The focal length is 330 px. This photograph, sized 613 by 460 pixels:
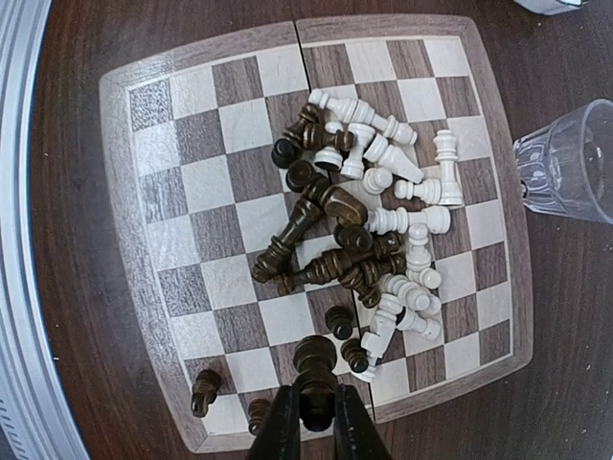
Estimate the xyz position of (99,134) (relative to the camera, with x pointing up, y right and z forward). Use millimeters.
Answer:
(71, -161, 204)

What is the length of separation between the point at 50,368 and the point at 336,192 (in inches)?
11.37

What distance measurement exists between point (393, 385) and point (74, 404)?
277mm

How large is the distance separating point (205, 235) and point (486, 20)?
0.298 meters

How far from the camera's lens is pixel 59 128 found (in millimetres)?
201

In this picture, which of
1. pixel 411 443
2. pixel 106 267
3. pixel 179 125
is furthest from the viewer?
pixel 411 443

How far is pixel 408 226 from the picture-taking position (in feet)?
0.614

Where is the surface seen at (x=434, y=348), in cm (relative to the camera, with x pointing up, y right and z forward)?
(-8.4, 8.6, 20.5)

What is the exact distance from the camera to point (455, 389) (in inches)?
8.20

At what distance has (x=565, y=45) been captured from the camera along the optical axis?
0.234 meters

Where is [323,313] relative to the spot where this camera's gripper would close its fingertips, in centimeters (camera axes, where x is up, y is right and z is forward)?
(0.1, 0.6, 10.5)

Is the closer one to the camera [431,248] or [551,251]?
[431,248]

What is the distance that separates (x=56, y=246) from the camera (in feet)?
0.671

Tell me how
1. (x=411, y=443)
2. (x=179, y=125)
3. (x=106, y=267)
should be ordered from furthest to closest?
1. (x=411, y=443)
2. (x=106, y=267)
3. (x=179, y=125)

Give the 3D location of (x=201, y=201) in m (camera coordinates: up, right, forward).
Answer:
(0.016, -0.067, 0.189)

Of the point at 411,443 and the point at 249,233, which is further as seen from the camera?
the point at 411,443

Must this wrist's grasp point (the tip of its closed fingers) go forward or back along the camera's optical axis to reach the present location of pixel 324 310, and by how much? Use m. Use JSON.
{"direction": "forward", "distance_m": 0.105}

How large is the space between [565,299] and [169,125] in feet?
1.202

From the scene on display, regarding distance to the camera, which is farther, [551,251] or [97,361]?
[551,251]

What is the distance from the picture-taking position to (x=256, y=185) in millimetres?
191

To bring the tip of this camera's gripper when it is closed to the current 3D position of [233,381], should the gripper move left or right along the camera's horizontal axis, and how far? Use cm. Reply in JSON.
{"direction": "left", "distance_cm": 5.3}

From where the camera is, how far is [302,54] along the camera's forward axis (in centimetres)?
19.0

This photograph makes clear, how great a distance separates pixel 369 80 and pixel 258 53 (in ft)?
0.243

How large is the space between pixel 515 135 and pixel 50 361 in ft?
1.480

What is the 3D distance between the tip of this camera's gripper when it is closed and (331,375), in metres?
0.010

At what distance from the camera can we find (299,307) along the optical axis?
0.644ft

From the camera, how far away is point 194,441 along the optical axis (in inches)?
7.66
